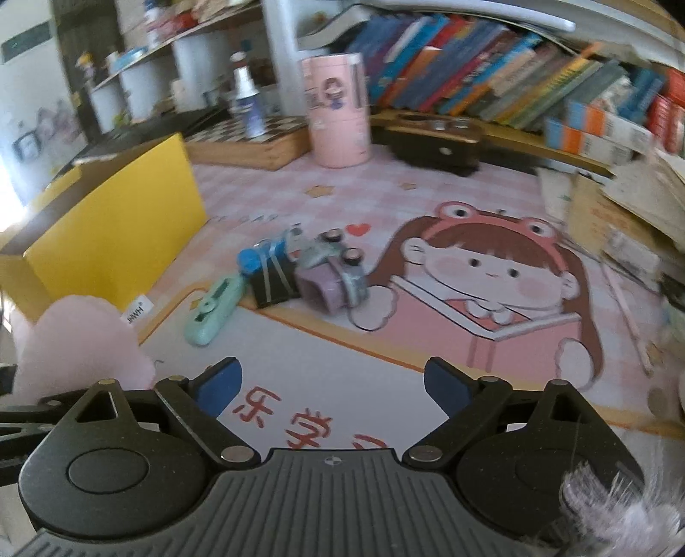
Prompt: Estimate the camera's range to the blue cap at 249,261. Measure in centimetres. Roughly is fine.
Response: Approximately 25 centimetres

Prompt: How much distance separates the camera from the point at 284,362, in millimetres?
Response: Approximately 211 millimetres

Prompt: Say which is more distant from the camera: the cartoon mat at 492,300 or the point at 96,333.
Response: The cartoon mat at 492,300

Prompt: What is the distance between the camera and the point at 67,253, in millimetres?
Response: Approximately 186 millimetres

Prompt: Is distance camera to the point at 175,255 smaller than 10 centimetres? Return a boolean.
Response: False

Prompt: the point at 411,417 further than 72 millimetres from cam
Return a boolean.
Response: True

